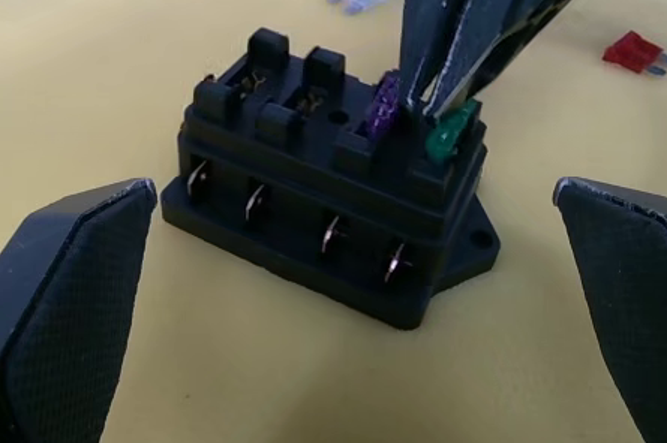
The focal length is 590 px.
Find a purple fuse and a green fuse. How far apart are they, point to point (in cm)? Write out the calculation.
Purple fuse: at (385, 107), depth ≈ 12.4 cm
Green fuse: at (450, 135), depth ≈ 11.6 cm
Difference across the image ≈ 1.3 cm
Depth difference = 12.4 − 11.6 = 0.8 cm
Total distance = √(difference across the image² + depth difference²) = √(1.3² + 0.8²) = 1.5 cm
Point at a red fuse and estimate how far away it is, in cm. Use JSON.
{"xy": [637, 53], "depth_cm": 19.7}
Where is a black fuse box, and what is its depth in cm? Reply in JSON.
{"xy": [329, 220], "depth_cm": 12.8}
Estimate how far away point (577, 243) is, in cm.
9.6
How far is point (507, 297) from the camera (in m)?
0.127
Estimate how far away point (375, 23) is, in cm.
21.8
